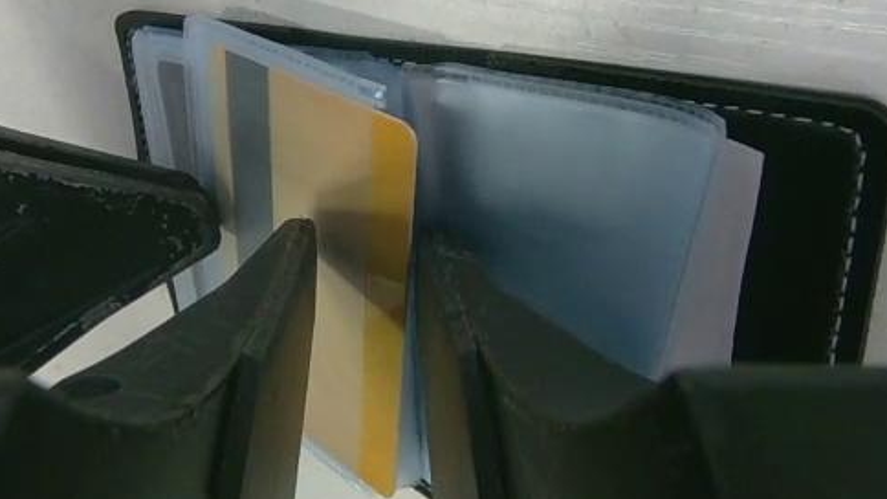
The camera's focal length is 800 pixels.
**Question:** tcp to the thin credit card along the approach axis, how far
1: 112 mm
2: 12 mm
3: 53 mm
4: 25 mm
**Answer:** 2

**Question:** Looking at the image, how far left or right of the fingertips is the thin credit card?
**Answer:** Left: 9 mm.

